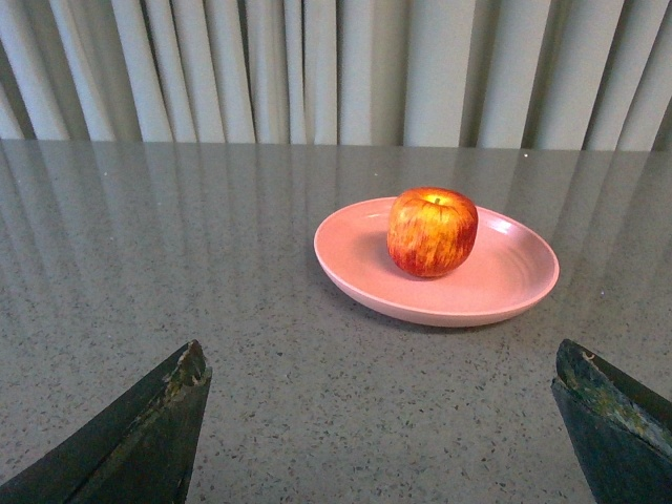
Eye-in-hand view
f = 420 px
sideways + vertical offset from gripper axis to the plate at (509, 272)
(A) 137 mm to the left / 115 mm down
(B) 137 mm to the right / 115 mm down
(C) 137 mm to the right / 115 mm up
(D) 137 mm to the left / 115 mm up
B
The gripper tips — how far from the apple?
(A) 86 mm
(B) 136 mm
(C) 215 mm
C
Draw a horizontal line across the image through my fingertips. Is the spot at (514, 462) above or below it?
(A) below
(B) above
A
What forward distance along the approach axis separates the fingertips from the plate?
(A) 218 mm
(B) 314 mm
A
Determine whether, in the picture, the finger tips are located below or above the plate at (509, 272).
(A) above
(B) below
B
